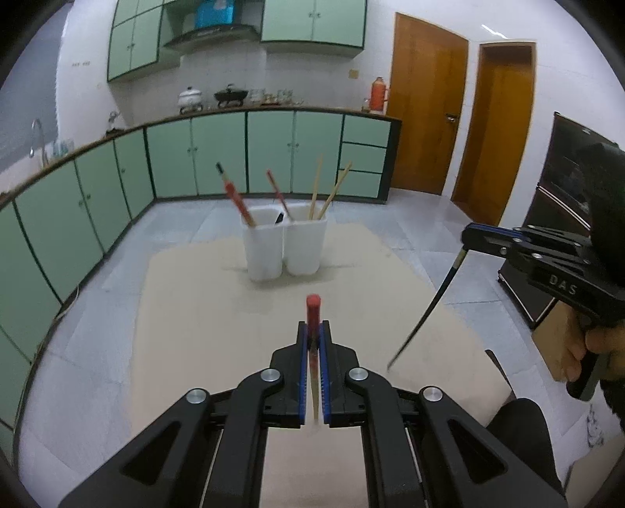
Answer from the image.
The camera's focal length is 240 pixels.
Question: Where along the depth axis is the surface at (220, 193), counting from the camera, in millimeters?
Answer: ~1906 mm

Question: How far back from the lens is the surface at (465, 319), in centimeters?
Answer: ~105.7 cm

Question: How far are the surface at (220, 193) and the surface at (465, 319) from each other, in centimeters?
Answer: ~202.7 cm

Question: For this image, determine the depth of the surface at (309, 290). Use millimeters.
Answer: ~449 mm

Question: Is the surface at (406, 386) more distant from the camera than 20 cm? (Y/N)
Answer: Y

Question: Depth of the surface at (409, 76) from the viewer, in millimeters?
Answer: ~1666 mm

